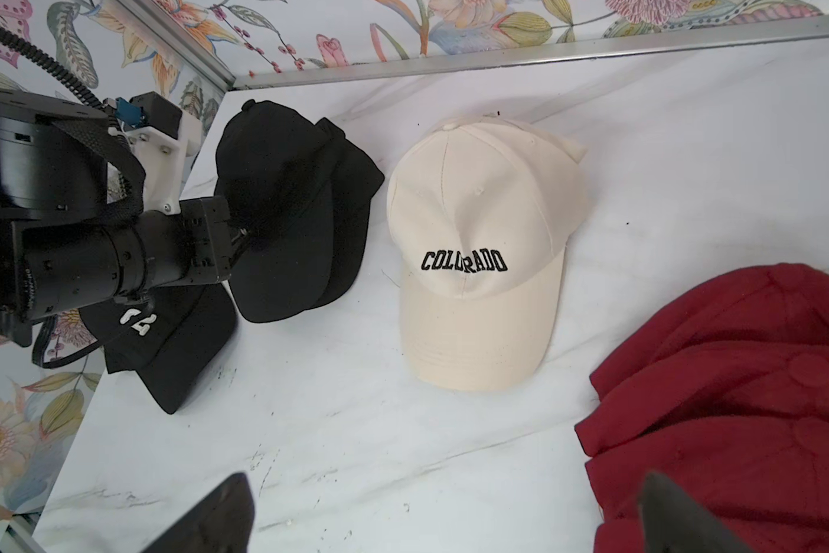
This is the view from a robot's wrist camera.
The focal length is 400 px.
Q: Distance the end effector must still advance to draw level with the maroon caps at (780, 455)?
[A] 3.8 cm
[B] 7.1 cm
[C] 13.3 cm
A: B
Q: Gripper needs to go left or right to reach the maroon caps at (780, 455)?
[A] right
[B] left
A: A
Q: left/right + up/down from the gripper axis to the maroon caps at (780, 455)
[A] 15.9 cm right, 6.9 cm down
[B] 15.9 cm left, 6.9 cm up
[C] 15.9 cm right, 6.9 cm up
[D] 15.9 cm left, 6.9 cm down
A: A
